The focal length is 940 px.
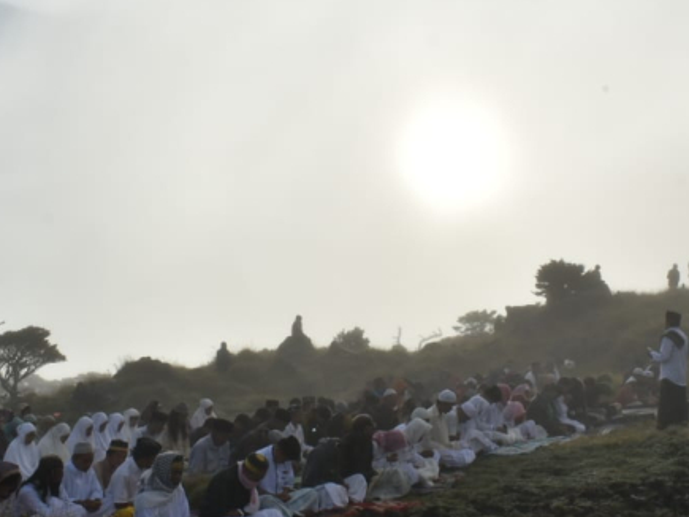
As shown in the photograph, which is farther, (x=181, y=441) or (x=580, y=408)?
(x=580, y=408)

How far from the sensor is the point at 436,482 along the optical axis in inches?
484

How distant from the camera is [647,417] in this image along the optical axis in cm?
1746

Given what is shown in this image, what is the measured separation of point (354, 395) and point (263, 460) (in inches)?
782

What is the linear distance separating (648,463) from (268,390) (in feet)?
65.4

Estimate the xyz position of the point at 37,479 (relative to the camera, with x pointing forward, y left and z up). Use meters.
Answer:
(8.50, 2.74, -1.97)

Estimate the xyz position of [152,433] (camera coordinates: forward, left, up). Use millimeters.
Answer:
(14695, 2959, -2707)

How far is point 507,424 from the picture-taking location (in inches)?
663

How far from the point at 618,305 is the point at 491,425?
635 inches

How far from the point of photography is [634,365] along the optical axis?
26109 millimetres

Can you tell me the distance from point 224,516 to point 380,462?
3707mm

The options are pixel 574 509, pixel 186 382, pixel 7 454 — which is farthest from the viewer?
pixel 186 382

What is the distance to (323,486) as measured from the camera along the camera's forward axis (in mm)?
10869

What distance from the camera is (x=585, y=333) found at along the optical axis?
29.7 metres

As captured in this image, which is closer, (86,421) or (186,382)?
(86,421)

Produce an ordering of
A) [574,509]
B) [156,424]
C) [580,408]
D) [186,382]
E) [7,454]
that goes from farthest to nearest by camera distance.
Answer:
[186,382] → [580,408] → [156,424] → [7,454] → [574,509]

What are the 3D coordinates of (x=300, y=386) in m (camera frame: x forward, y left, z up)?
(31.12, 1.45, -4.20)

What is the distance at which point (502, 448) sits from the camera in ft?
51.3

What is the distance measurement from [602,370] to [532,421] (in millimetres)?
10551

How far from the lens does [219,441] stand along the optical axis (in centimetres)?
1319

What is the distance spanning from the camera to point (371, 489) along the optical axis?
454 inches

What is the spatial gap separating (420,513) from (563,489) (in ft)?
5.76
